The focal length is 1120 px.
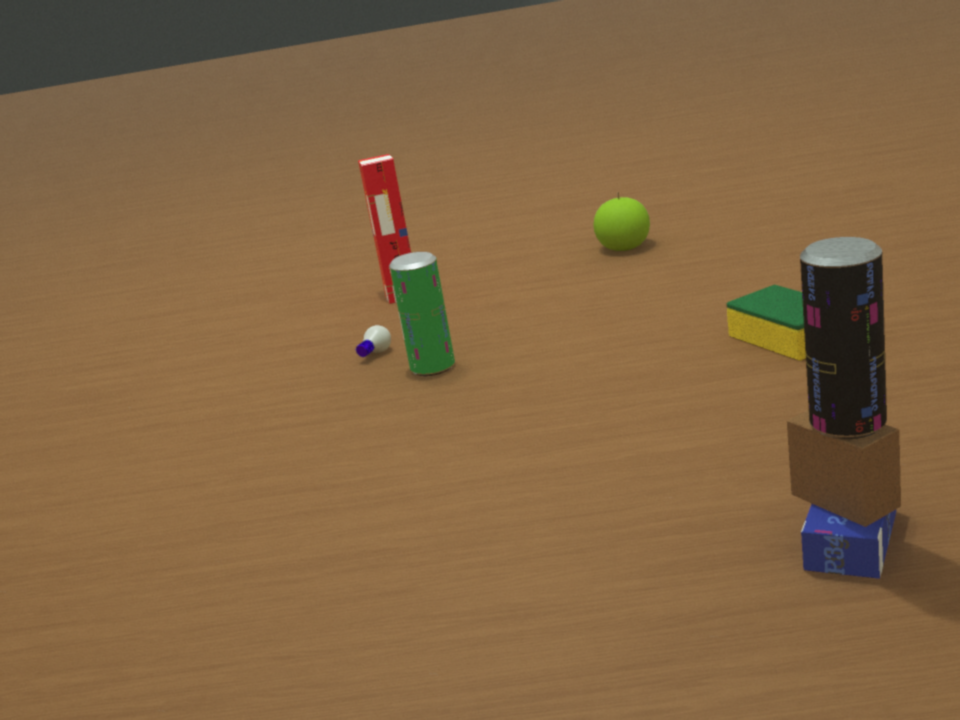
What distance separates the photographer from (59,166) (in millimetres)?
3161

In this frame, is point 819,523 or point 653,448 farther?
point 653,448

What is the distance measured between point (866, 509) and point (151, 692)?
52.7 cm

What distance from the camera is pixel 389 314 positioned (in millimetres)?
1504

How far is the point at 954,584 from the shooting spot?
0.78 m

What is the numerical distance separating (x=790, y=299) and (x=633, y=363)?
0.18 metres

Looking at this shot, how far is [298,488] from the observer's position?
107.2 centimetres

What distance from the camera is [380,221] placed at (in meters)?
1.50

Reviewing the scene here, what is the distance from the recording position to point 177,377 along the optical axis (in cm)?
141.1

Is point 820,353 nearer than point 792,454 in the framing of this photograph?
Yes

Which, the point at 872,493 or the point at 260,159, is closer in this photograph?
the point at 872,493

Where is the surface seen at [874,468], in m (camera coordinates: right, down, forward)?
(0.276, 0.076, 0.786)

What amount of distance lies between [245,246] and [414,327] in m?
0.81

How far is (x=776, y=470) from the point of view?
958mm

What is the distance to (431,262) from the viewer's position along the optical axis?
1238 millimetres

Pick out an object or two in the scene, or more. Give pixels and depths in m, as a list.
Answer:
- box (385, 215): 1.502 m

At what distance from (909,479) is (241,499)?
1.962ft

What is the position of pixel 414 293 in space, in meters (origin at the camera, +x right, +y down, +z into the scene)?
(-0.072, -0.073, 1.239)
